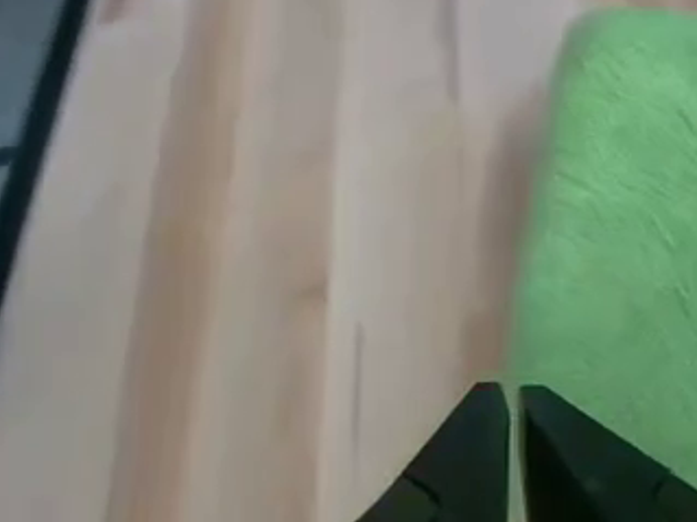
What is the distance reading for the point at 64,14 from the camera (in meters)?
0.384

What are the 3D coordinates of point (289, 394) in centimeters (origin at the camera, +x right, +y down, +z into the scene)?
(-1.7, 4.0, 21.8)

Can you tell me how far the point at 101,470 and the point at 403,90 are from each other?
0.530ft

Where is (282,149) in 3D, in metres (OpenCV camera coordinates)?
(-0.022, -0.040, 0.269)

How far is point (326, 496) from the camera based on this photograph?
19.7cm

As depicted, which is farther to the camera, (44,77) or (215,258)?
(44,77)

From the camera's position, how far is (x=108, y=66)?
345mm

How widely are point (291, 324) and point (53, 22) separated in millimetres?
242

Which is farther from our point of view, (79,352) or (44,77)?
(44,77)

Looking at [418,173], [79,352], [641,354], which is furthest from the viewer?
[79,352]

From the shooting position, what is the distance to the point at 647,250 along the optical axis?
0.170 metres

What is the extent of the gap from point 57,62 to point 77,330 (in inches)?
6.12

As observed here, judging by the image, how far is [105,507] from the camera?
229 millimetres

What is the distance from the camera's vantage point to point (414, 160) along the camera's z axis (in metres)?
0.239

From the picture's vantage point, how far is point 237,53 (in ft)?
1.012

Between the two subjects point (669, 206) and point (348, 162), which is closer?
point (669, 206)

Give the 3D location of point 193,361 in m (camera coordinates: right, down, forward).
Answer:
(-0.049, 0.033, 0.241)

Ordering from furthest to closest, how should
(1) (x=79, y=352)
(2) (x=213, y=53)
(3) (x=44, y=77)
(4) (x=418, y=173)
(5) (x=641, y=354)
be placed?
(3) (x=44, y=77)
(2) (x=213, y=53)
(1) (x=79, y=352)
(4) (x=418, y=173)
(5) (x=641, y=354)

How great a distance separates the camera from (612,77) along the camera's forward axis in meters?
0.197

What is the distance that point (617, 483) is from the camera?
69 millimetres

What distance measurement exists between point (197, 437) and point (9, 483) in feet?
0.240

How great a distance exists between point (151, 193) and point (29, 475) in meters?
0.109

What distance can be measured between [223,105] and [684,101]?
0.587 ft
